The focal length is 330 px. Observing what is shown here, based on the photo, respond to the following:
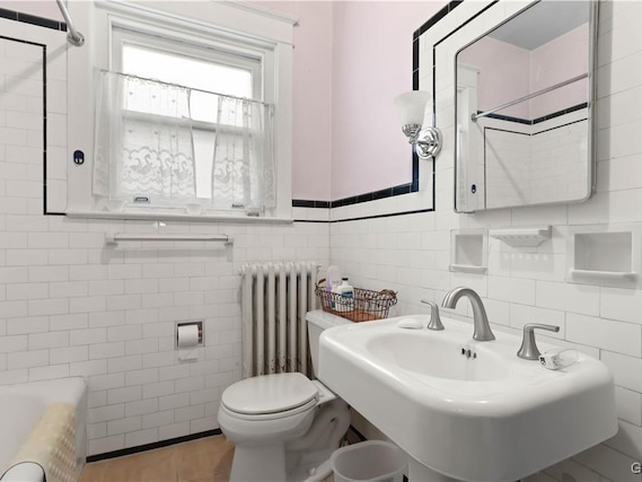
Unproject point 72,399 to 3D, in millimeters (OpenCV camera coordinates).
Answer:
(-1047, 665, 1365)

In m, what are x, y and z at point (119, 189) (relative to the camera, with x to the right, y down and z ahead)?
(-1.03, -0.26, 1.66)

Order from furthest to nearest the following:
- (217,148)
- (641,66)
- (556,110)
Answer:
(217,148) > (556,110) > (641,66)

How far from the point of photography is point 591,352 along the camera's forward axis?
2.93 feet

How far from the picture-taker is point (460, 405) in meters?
0.60

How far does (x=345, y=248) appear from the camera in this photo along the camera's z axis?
200 centimetres

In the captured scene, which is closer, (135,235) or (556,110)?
(556,110)

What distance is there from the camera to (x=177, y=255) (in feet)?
5.78

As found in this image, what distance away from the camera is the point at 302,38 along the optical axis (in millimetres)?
2107

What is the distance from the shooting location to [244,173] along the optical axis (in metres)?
1.90

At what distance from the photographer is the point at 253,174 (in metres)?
1.93

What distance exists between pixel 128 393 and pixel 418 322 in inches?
59.2

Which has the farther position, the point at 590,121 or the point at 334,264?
the point at 334,264

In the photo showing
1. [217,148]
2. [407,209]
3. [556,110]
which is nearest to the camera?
[556,110]

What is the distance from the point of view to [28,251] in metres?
1.49

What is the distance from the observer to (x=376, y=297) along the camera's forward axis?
1.57 m

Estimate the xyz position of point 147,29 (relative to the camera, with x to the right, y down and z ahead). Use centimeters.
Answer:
(-94, -114, 177)

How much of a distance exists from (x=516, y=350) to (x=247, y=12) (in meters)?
2.15

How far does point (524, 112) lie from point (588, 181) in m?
0.30

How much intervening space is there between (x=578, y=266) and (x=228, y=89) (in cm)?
194

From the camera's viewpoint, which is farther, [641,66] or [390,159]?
[390,159]

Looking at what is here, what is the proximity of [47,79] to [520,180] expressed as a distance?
2.04 metres

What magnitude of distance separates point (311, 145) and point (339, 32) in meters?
0.73
